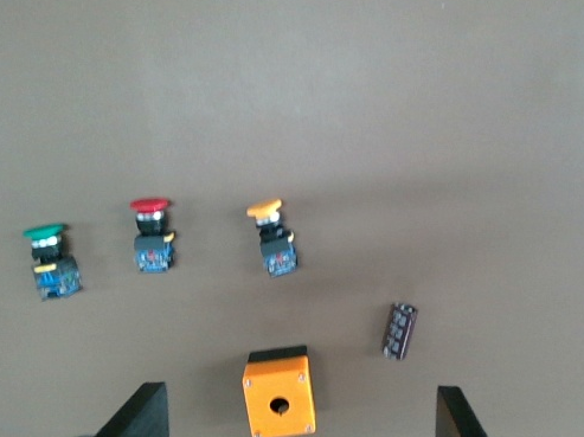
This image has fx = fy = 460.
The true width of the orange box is 7.2cm.
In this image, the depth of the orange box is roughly 49.8cm.
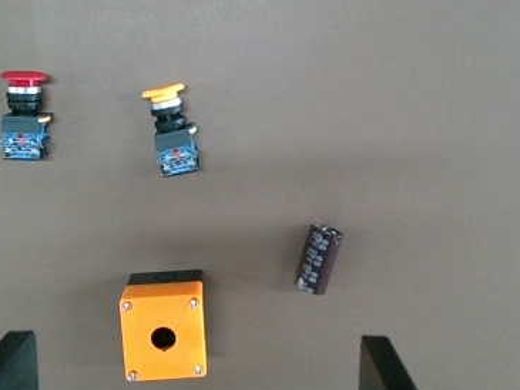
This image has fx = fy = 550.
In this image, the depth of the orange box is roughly 47.7cm.
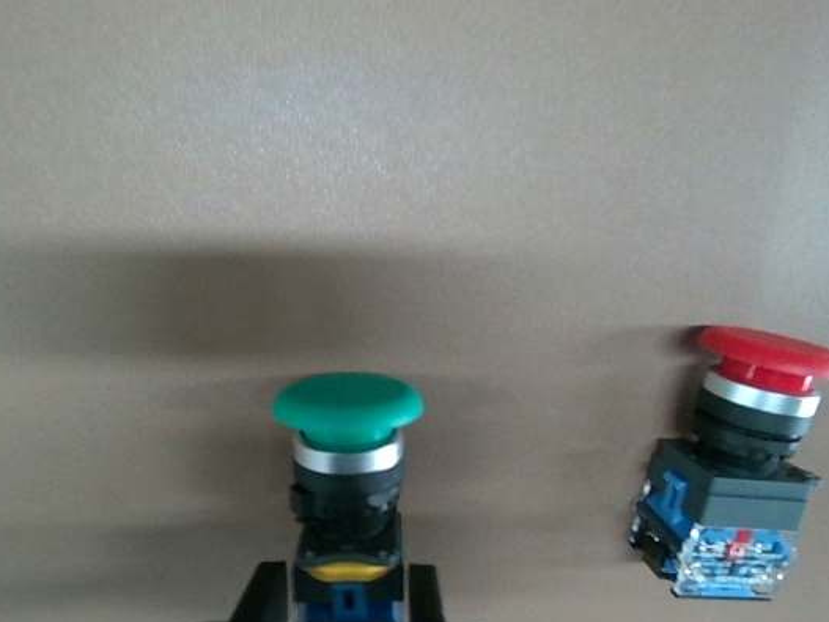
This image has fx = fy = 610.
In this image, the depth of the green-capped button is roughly 15.3cm.
